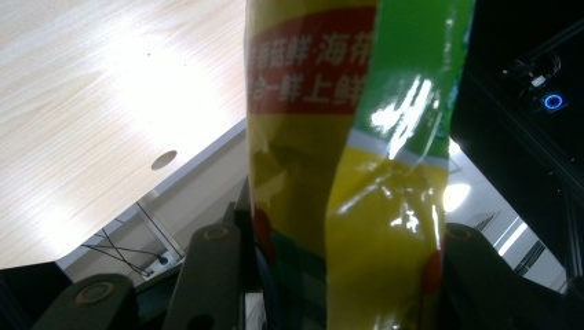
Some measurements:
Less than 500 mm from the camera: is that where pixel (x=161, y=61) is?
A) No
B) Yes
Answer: B) Yes
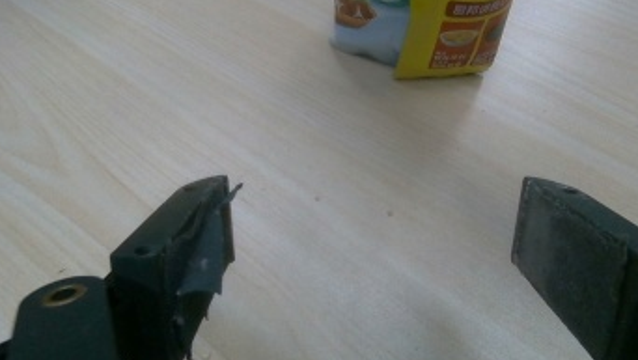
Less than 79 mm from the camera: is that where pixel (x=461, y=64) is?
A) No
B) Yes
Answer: A) No
